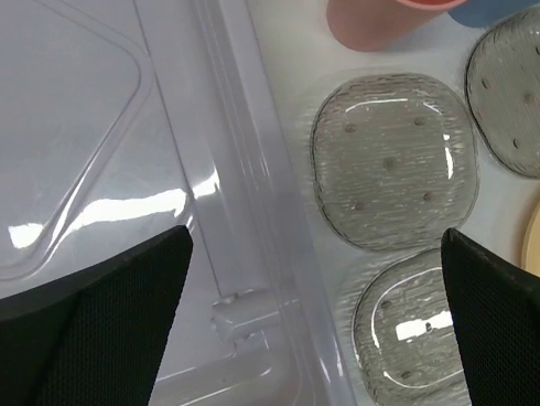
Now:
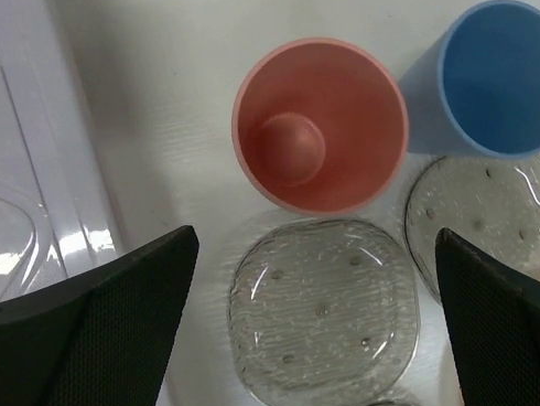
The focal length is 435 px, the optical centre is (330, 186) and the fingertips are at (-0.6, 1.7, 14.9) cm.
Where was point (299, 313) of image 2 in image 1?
[369, 165]
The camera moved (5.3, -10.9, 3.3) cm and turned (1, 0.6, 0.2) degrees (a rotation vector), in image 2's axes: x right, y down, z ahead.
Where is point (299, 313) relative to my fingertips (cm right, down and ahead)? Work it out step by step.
In image 1: (369, 165)
Lens distortion: small
Corrected for the turn = (369, 165) rotated by (-1, -0.6, -0.2) degrees = (364, 172)
Disparity in y = 172 - 313 = -141 px
Pixels from centre = 172 - 186 = -14 px
Depth = (focal length × move down - pixels from centre × move ahead) / disparity = (435 × (-10.9) - (-14) × 3.3) / (-141) = (-4741.5 - (-46.2)) / (-141) = -4695.3 / (-141) = 33.3 cm
Right of the camera = (x - centre x) × depth / focal length = (299 - 330) × 33.3 / 435 = -2.4 cm
Down from the camera = (y - centre y) × depth / focal length = (313 - 186) × 33.3 / 435 = 9.7 cm
Offset = (right, down, depth) - fingertips = (-2.4, 9.7, 33.3) - (-0.6, 1.7, 14.9) = (-1.8, 8.0, 18.4) cm
Between the fingers? no
